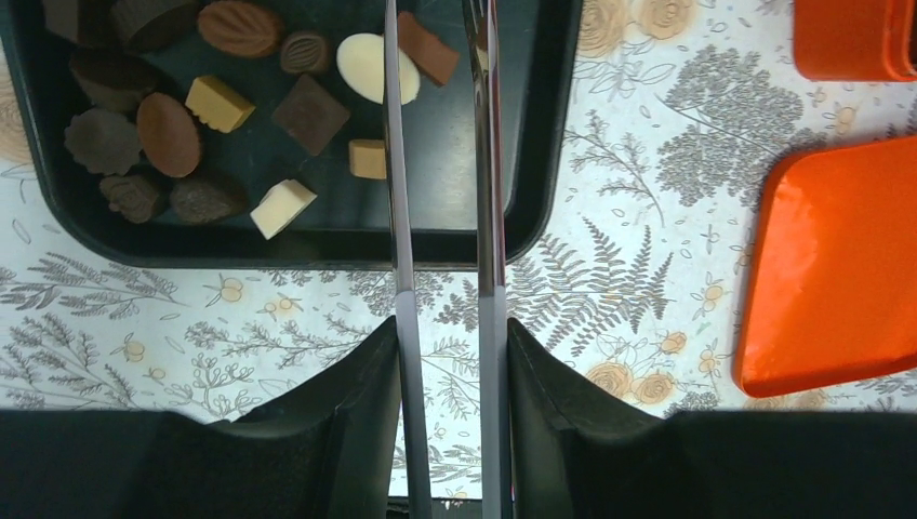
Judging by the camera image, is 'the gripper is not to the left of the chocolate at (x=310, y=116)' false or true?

True

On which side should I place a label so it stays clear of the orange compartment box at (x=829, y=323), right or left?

Left

